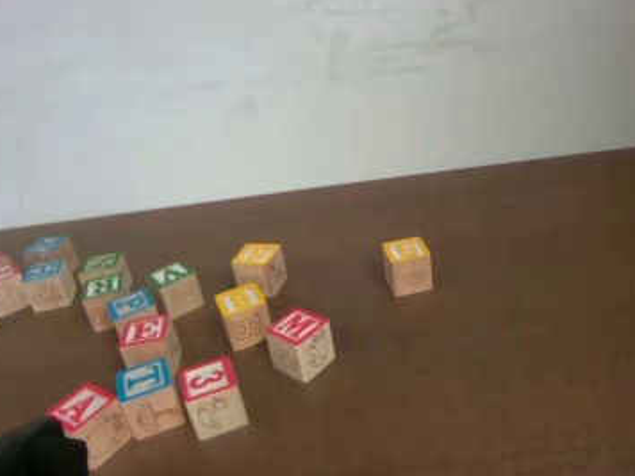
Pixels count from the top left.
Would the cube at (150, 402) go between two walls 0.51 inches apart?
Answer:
no
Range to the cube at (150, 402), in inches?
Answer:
12.9
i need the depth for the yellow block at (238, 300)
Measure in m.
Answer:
0.400
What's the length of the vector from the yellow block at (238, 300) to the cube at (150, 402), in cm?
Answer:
9.5
